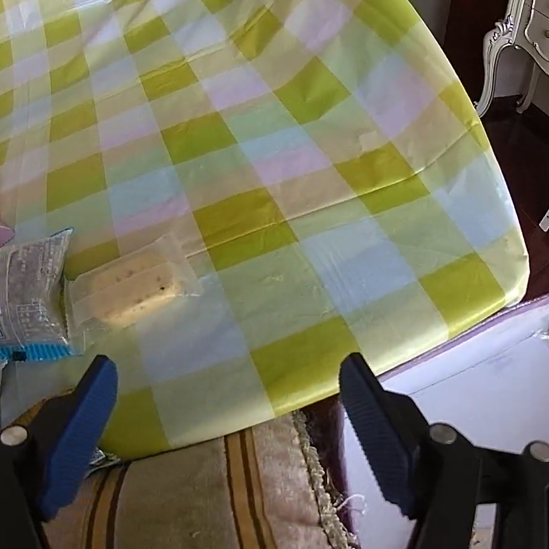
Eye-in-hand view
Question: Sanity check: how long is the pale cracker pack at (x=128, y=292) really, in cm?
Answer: 8.1

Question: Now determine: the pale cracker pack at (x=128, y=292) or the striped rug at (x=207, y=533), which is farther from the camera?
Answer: pale cracker pack

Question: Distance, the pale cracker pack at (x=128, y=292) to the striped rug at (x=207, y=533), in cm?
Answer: 13.6

